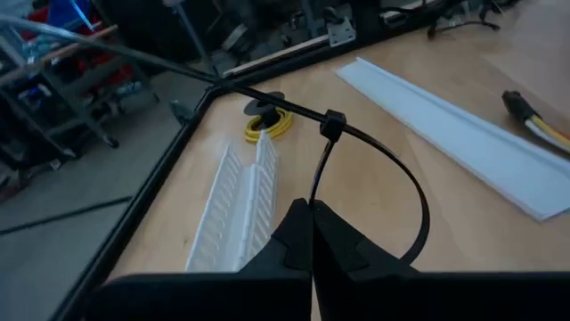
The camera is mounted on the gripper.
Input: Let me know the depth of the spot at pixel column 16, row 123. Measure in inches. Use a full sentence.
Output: The spot at pixel column 16, row 123 is at a depth of 113.3 in.
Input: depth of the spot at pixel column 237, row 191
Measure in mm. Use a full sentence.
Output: The distance from the camera to the spot at pixel column 237, row 191 is 348 mm.
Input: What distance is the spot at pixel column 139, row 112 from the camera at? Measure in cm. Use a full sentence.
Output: The spot at pixel column 139, row 112 sits 361.4 cm from the camera.
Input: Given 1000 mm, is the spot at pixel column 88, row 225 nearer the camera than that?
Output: no
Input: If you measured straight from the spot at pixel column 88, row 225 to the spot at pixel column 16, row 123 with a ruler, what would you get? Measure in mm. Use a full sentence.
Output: Measured point to point, the spot at pixel column 88, row 225 and the spot at pixel column 16, row 123 are 1864 mm apart.
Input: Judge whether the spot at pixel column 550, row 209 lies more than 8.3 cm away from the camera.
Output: yes
